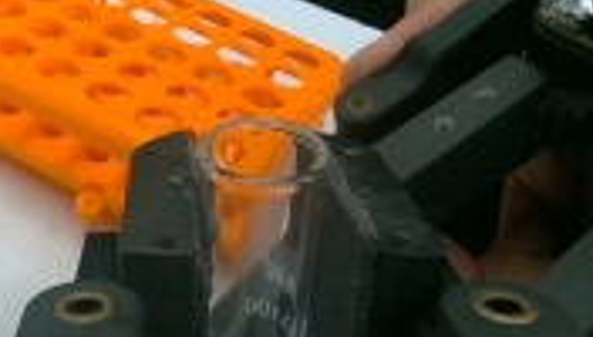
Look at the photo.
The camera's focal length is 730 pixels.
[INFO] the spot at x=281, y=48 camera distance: 330 mm.
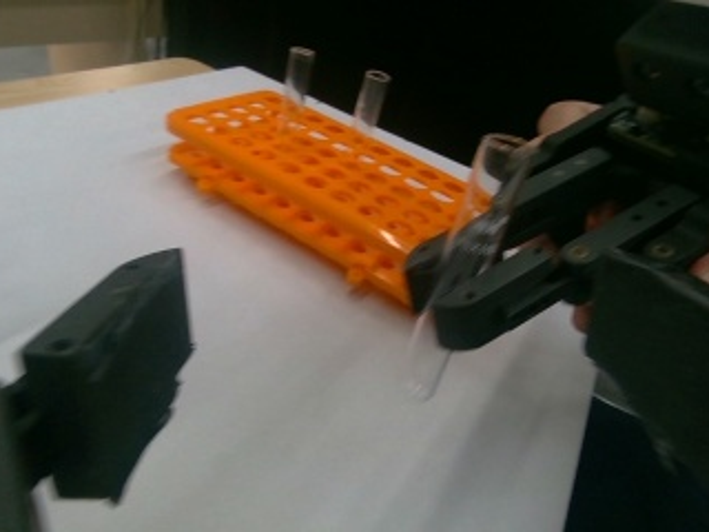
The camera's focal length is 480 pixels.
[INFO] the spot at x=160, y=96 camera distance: 487 mm.
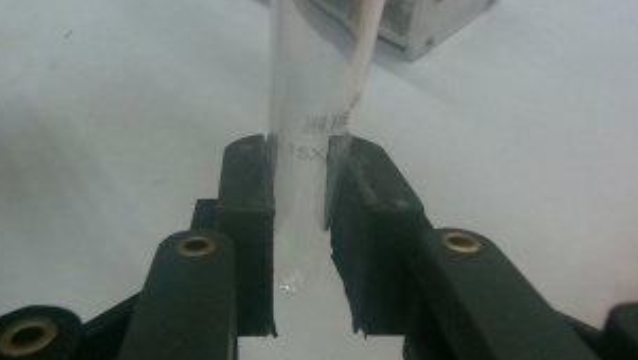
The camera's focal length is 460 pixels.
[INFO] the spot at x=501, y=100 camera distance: 278 mm.
